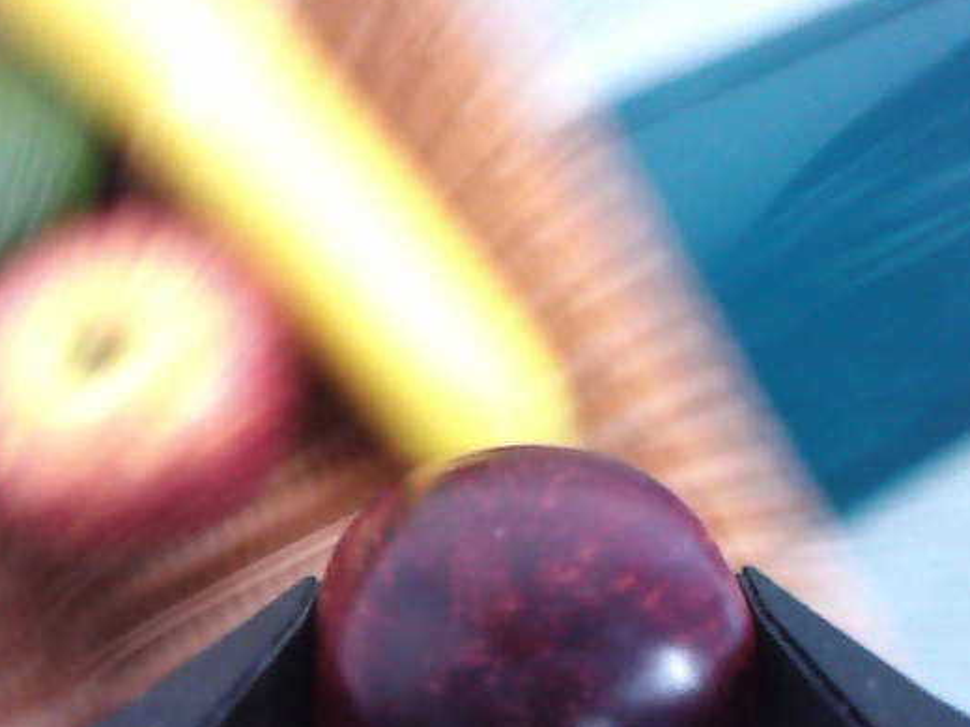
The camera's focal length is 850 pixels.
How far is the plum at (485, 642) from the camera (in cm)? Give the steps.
Physical size ≈ 5.4 cm
Endpoints: (318, 642), (754, 642)
Apparent size = 754 − 318 = 436 px
Distance = focal length × physical size ÷ apparent size = 850 × 5.4 ÷ 436 = 10.5 cm
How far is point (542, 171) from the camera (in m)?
0.22
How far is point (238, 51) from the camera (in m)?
0.20
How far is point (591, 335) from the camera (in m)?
0.22
